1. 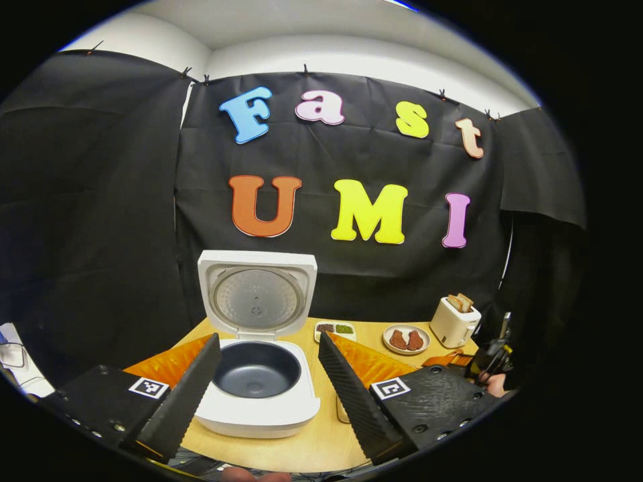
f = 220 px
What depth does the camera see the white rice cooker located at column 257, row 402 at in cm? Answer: 25.1
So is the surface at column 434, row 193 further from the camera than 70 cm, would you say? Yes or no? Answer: yes
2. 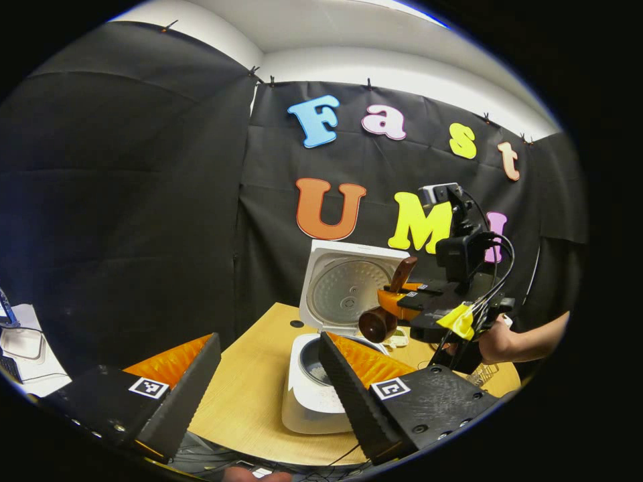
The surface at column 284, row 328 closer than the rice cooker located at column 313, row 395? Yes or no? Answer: no
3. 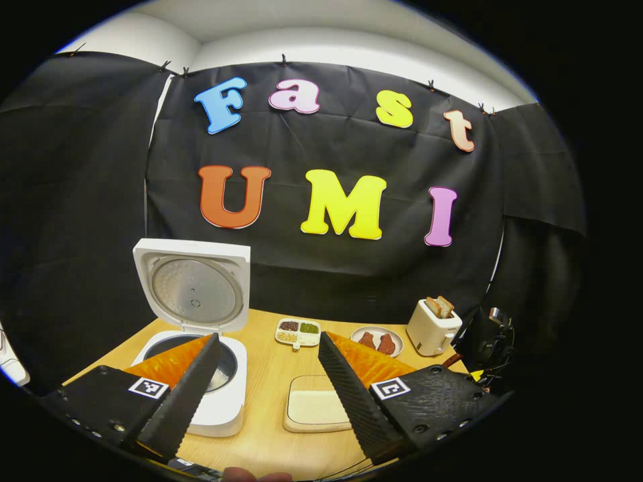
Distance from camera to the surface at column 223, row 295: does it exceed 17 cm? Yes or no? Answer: yes
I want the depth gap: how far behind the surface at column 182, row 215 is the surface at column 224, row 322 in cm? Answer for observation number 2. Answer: 29.2
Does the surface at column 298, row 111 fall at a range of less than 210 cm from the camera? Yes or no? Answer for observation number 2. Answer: yes
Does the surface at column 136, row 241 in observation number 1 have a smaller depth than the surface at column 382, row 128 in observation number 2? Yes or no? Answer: yes
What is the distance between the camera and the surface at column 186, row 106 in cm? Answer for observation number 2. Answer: 51.6
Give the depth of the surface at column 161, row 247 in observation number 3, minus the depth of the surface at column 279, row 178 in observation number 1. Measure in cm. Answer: -56.2
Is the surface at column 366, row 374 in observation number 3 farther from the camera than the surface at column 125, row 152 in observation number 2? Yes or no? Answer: no
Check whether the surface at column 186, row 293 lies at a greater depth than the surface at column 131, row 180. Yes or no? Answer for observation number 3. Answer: no
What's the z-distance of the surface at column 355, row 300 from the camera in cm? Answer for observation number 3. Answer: 90.8
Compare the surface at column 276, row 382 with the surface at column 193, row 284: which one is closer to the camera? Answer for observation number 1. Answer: surface at column 276, row 382
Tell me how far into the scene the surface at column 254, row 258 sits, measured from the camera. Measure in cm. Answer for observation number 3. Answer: 84.2
